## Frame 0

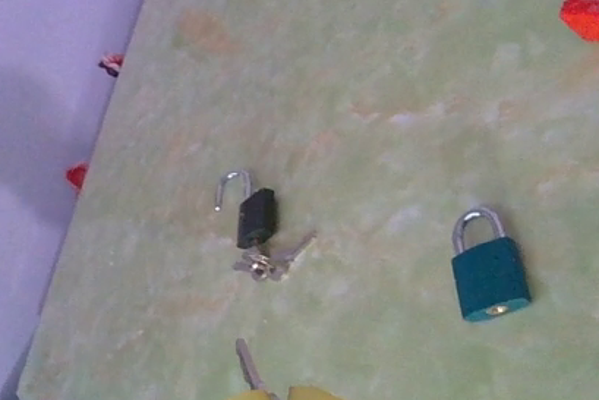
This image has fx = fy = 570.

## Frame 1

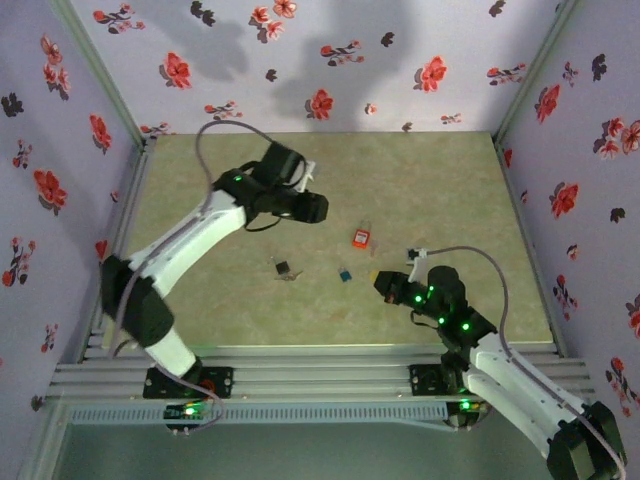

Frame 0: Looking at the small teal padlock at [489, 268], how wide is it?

1.0 in.

